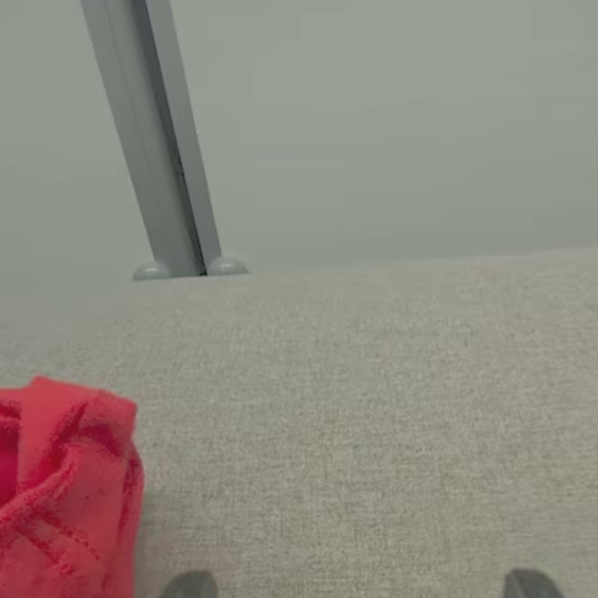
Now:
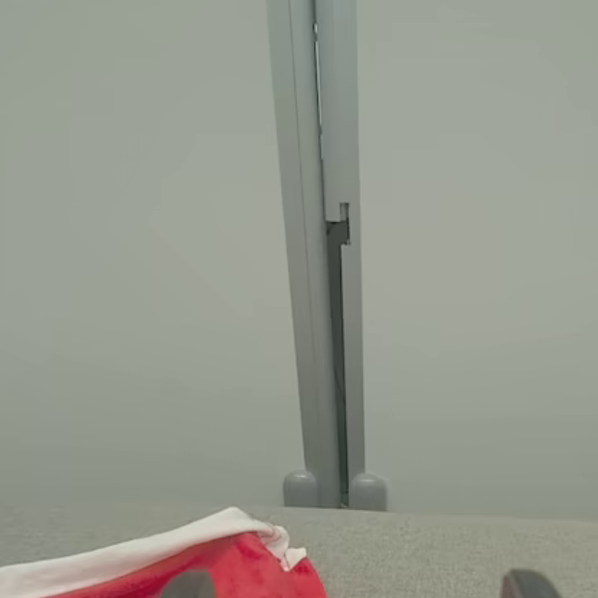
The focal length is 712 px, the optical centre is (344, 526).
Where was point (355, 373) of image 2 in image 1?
[188, 133]
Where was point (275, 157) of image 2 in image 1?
out of view
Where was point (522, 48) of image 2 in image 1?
out of view
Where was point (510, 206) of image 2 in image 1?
out of view
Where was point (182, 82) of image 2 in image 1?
out of view
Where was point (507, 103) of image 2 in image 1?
out of view
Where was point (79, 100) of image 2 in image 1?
out of view
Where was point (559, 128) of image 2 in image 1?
out of view
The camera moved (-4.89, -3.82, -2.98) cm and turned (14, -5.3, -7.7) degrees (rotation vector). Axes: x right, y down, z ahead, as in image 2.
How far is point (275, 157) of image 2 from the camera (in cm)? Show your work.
Same point in image 1: out of view, so can't triangulate
Estimated depth ≈ 61.9 cm
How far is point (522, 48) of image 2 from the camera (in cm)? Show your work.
Same point in image 1: out of view, so can't triangulate
Estimated depth ≈ 54.6 cm
